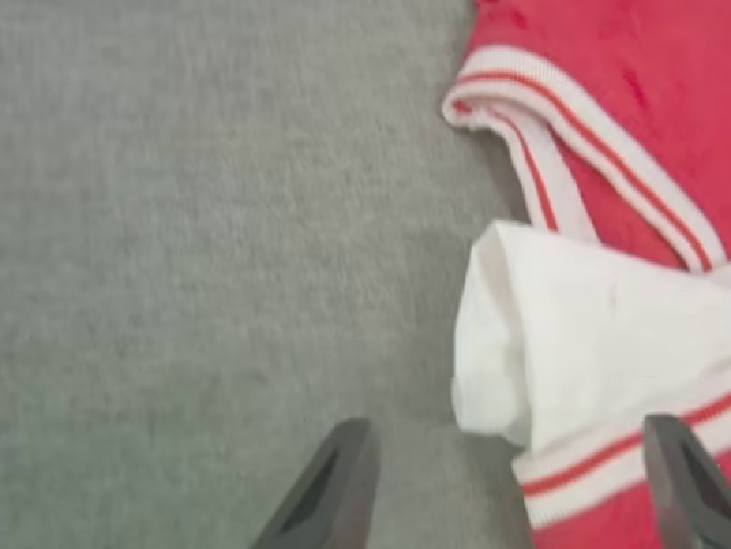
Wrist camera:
Range to the surface at (92,64)?
A) 8.7 cm
B) 18.8 cm
C) 1.8 cm
D) 4.0 cm
Answer:
B
Check which of the surface at (259,97) and the surface at (72,287) is farther from the camera.
A) the surface at (72,287)
B) the surface at (259,97)
Answer:
B
Any idea how far the surface at (72,287) is from the surface at (92,64)?
A) 2.3 cm
B) 3.7 cm
C) 6.0 cm
Answer:
C
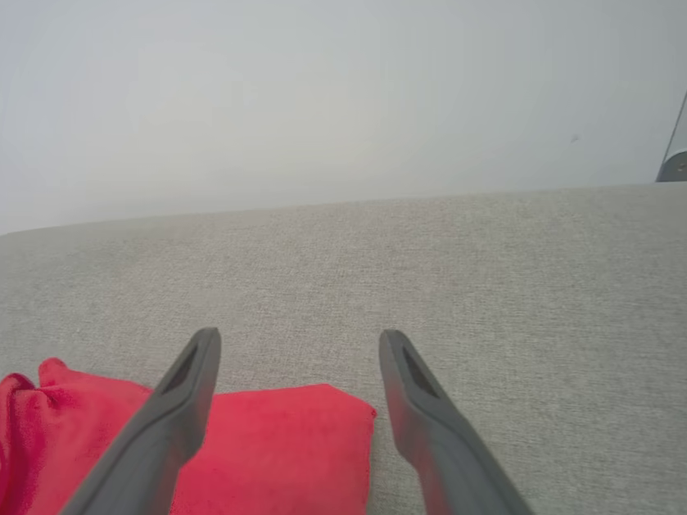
Range to the surface at (377,472)?
A) 12.5 cm
B) 28.6 cm
C) 18.9 cm
D) 43.2 cm
Answer:
C
Check which of the surface at (325,277) and the surface at (573,13) is farther from the camera.
A) the surface at (573,13)
B) the surface at (325,277)
Answer:
A
Any idea how far the surface at (377,472) is from the surface at (573,13)?
A) 29.1 cm
B) 46.8 cm
C) 11.2 cm
D) 18.1 cm
Answer:
B
